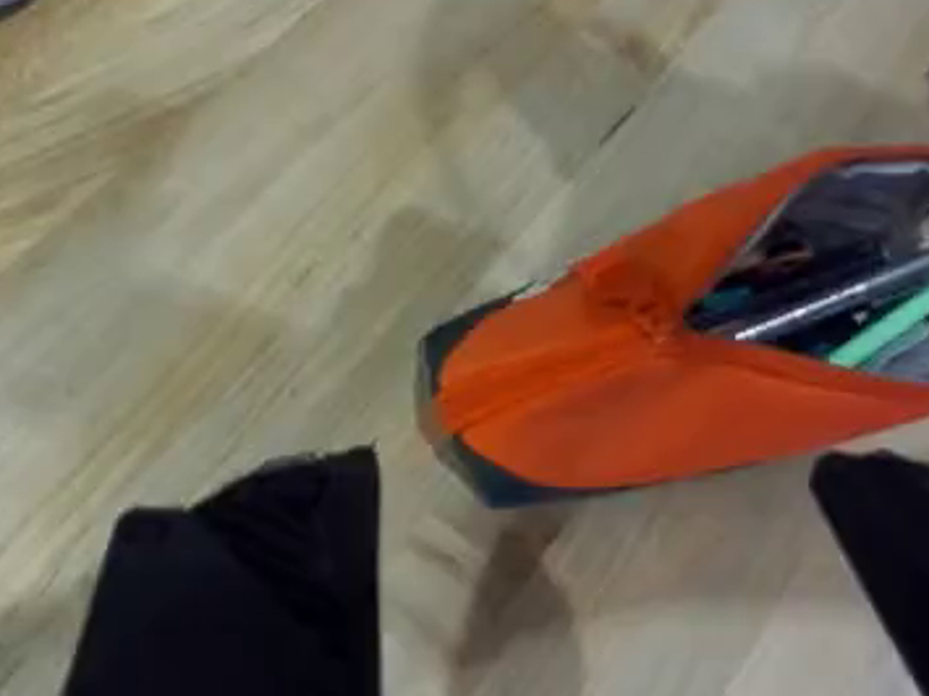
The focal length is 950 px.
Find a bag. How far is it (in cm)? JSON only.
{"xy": [584, 401], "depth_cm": 32.0}
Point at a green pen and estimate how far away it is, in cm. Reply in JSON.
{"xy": [922, 304], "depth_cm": 39.6}
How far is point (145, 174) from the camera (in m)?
0.383
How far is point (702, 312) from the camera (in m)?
0.378
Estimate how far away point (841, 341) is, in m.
0.394
